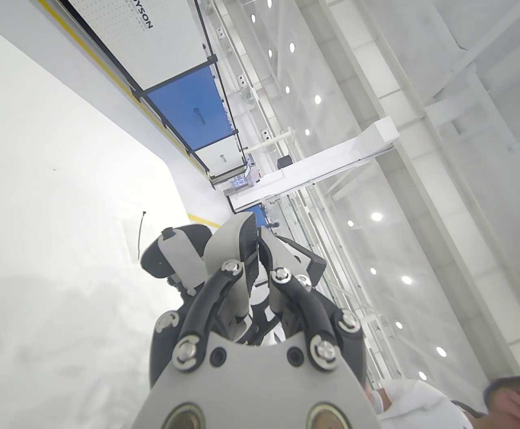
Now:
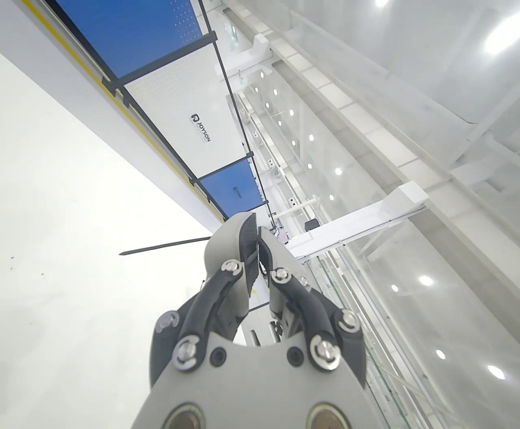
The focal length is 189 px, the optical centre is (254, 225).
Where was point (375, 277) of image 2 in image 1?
[334, 213]
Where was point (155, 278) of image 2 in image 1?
[64, 206]
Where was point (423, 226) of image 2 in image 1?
[387, 166]
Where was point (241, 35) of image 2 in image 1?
out of view
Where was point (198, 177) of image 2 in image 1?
[144, 88]
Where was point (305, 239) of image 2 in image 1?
[277, 177]
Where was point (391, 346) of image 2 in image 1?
[338, 269]
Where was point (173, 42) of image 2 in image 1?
out of view
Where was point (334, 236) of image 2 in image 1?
[305, 174]
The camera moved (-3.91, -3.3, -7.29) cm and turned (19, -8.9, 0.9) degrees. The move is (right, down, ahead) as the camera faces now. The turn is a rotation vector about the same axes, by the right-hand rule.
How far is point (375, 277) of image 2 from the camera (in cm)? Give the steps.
Match in image 1: (334, 213)
Lens distortion: small
Corrected for the turn = (334, 213) rotated by (-19, 8.9, -0.9) degrees = (376, 277)
Disparity in x = 376 − 375 = 1 px, too small to triangulate
Depth ≈ 410.8 cm
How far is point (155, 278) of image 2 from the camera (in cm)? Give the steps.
Match in image 1: (64, 206)
Lens distortion: too large to triangulate
Depth ≈ 38.3 cm
